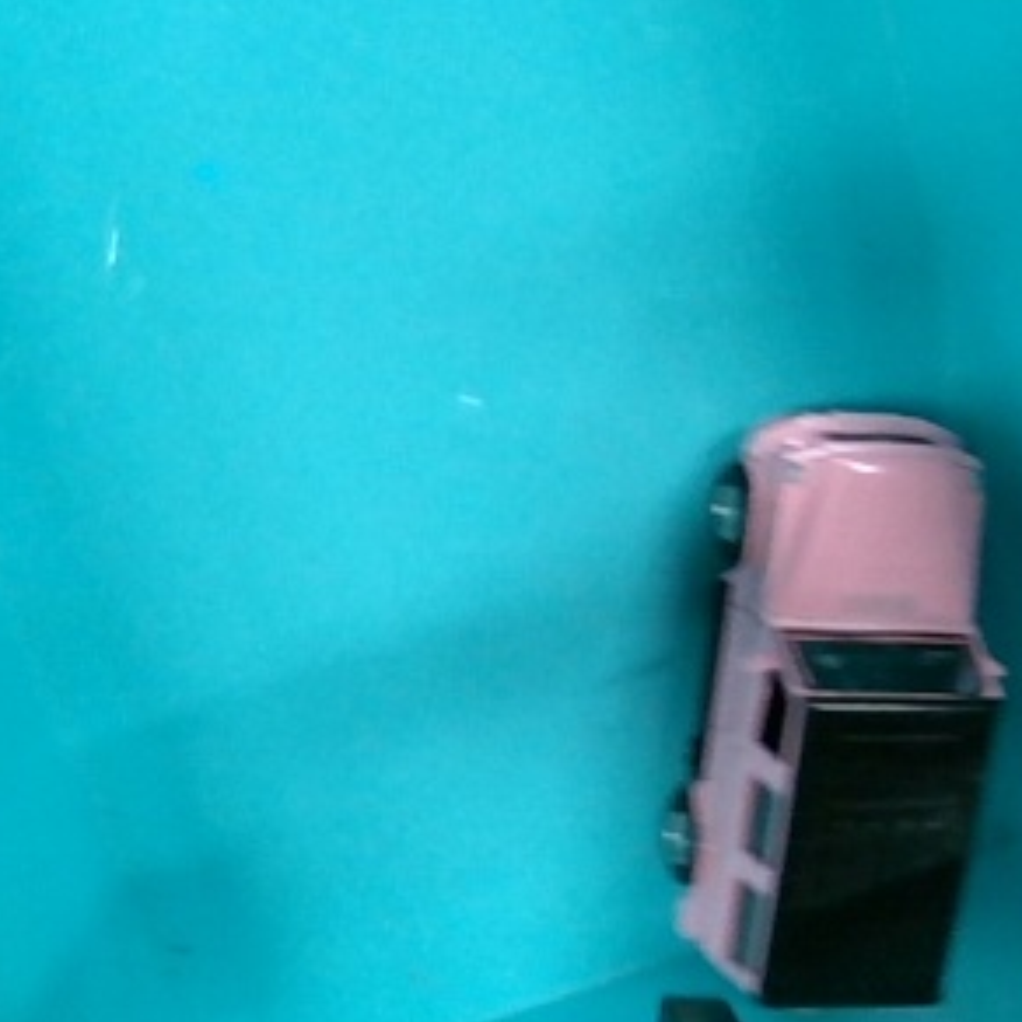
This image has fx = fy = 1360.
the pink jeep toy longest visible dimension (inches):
4.6
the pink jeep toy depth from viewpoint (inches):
9.6
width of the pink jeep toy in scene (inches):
2.2
